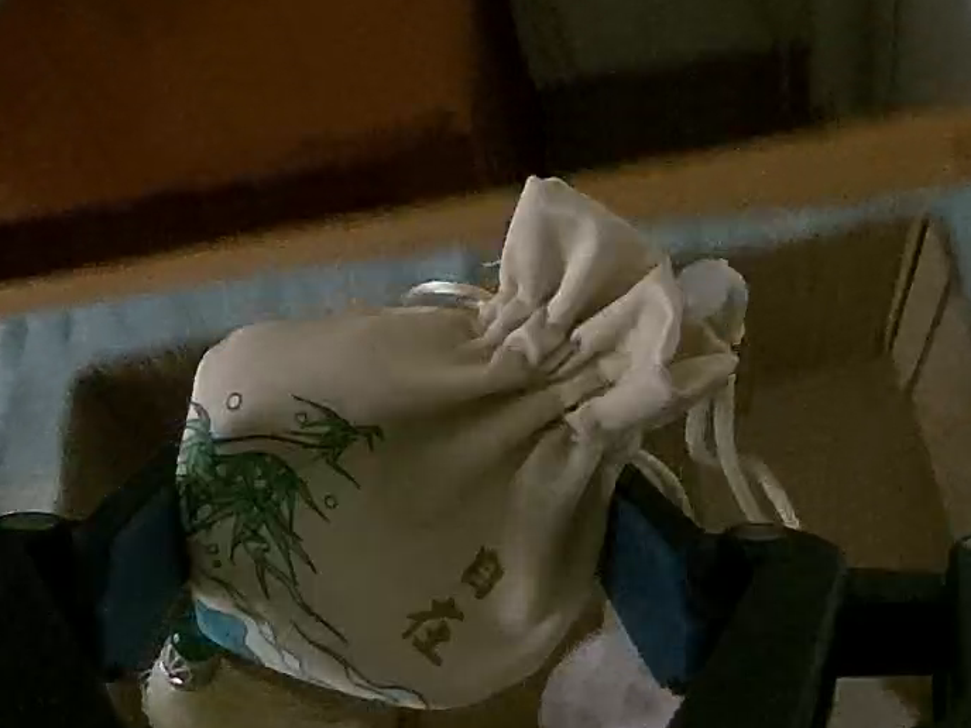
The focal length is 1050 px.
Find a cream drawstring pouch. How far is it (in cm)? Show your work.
Location: (391, 487)
Edge pixels: (396, 308), (565, 635)
Size in pixels = √((565 - 396)² + (635 - 308)²) = 368 px
True size ≈ 4.6 cm
Distance = focal length · true size / size in pixels = 1050 · 4.6 / 368 = 13.1 cm
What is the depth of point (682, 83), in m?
1.010
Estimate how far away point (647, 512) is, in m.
0.118
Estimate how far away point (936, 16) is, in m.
0.729
